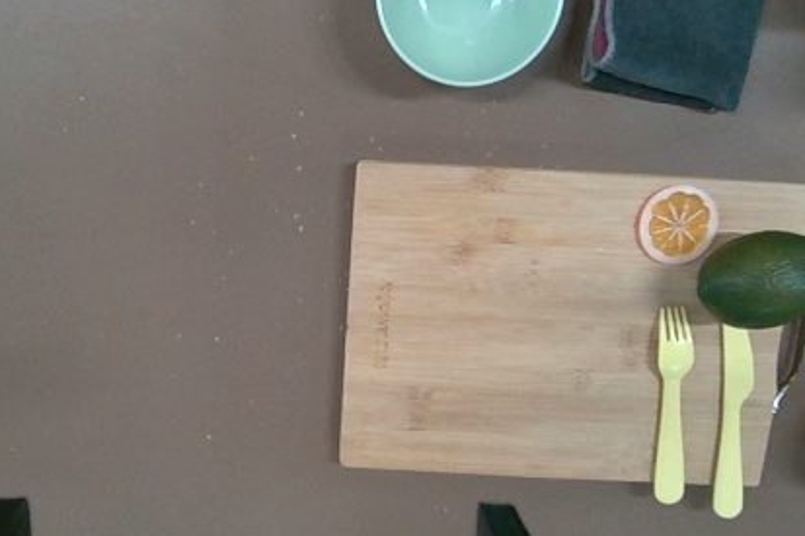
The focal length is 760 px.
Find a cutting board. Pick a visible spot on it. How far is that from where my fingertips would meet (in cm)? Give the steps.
Where the fingertips would meet: at (261, 521), depth: about 16.4 cm
Cutting board: at (540, 312), depth: about 55.8 cm
Forward = object depth - fingertip depth = 55.8 - 16.4 = 39.4 cm
Right of the fingertips: about 18.1 cm
Down from the fingertips: about -1.1 cm
Straight-line distance = sqrt(forward^2 + right^2 + down^2) = sqrt(39.4^2 + 18.1^2 + (-1.1)^2) = 43.4 cm
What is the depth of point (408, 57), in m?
0.496
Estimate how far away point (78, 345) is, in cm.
58.9
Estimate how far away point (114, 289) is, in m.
0.579
